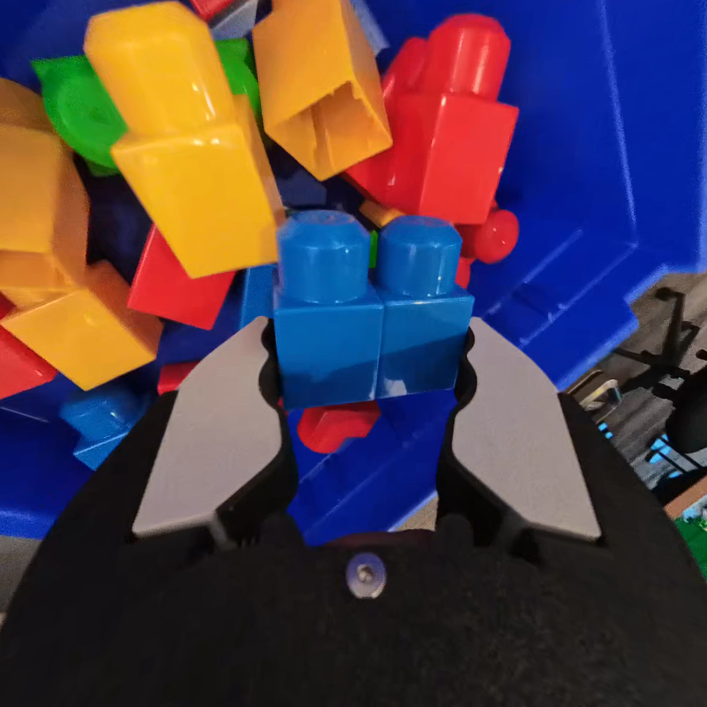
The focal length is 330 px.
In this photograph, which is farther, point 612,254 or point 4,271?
point 612,254

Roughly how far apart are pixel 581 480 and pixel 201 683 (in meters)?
0.069

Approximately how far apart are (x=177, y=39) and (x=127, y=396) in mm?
149

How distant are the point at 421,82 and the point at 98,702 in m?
0.157

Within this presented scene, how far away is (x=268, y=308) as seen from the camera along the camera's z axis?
14.9 centimetres

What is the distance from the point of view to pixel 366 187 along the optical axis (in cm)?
13.8

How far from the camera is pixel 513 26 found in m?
0.106

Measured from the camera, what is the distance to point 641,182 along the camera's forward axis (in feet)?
0.386

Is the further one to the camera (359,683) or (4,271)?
(4,271)

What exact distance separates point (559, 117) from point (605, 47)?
29 millimetres

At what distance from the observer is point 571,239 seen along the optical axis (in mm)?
159

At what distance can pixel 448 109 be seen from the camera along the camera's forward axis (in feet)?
0.326

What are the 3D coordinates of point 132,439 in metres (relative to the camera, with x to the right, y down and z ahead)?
(-0.049, 0.019, 0.078)

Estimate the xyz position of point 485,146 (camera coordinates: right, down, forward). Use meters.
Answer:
(0.045, -0.071, 0.109)

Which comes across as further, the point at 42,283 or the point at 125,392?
the point at 125,392

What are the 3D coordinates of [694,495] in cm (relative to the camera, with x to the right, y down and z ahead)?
(95.5, 39.2, 89.8)

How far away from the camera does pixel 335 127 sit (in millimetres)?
122

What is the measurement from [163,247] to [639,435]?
10.626 feet

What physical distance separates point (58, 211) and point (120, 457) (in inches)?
3.01

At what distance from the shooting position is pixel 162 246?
0.125 meters

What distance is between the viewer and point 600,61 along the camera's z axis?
3.77 inches

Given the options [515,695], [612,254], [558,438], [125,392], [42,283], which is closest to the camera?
[515,695]

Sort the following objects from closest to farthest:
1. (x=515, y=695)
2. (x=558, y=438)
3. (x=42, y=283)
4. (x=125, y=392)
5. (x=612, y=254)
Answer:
(x=515, y=695) < (x=558, y=438) < (x=42, y=283) < (x=612, y=254) < (x=125, y=392)
